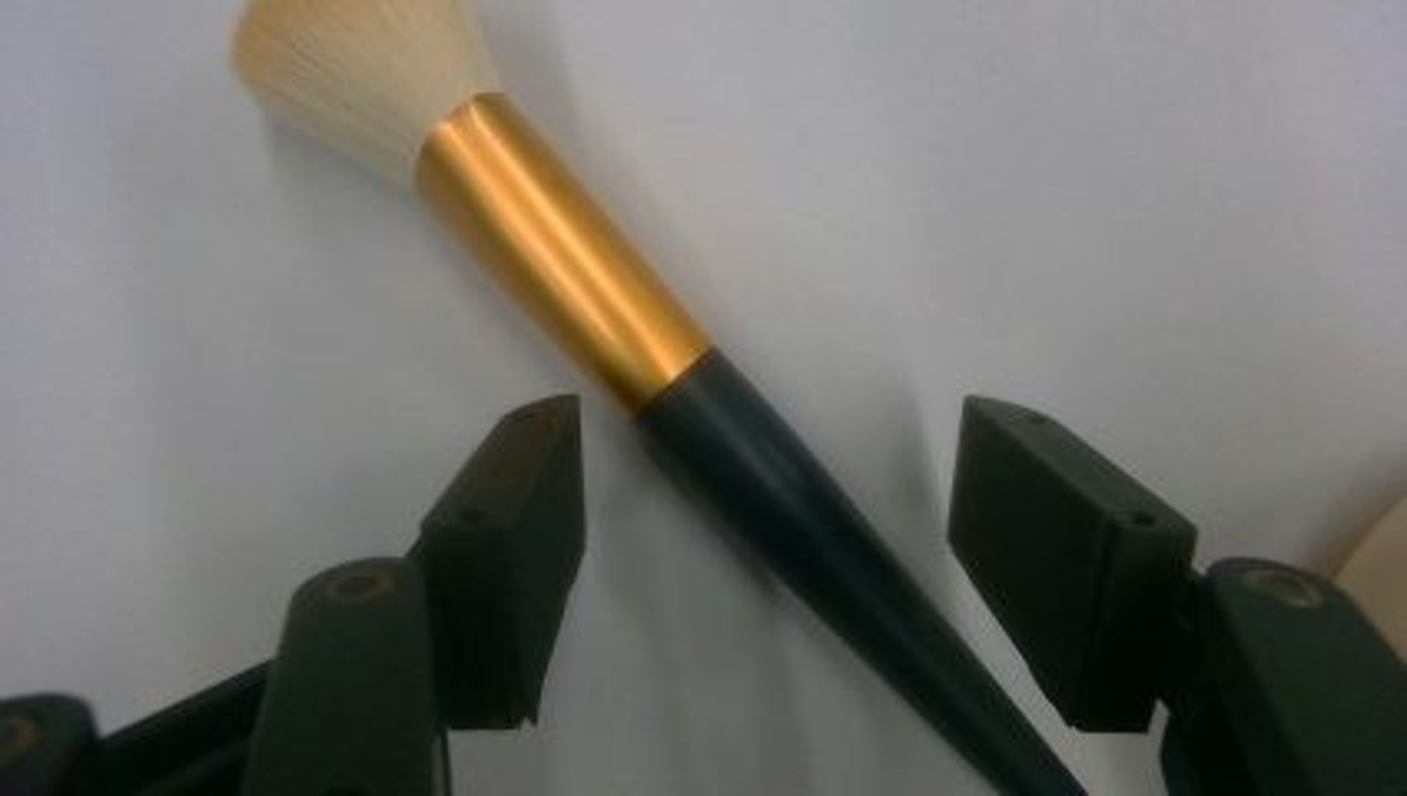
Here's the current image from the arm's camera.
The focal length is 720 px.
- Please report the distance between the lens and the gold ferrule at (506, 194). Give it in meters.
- 0.096 meters
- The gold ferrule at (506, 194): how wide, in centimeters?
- 1.6 centimeters
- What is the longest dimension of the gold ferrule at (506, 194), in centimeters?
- 4.5 centimeters
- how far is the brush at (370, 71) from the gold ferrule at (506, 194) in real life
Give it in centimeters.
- 2.3 centimeters
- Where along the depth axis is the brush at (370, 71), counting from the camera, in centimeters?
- 9.3 centimeters
